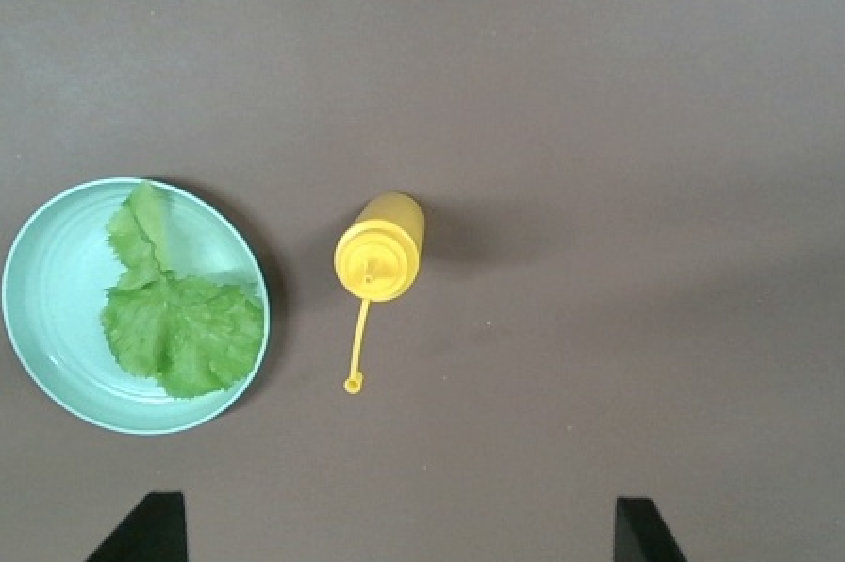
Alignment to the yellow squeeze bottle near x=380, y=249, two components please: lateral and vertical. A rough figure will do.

That's 3 centimeters left and 3 centimeters up.

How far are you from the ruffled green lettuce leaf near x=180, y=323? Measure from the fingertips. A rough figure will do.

Looks like 44 centimeters.

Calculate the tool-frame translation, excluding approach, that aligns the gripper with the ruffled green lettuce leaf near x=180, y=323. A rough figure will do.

Move 19 centimeters left and 4 centimeters down.

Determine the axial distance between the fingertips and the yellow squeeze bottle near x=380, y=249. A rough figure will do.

25 centimeters in the pointing direction.

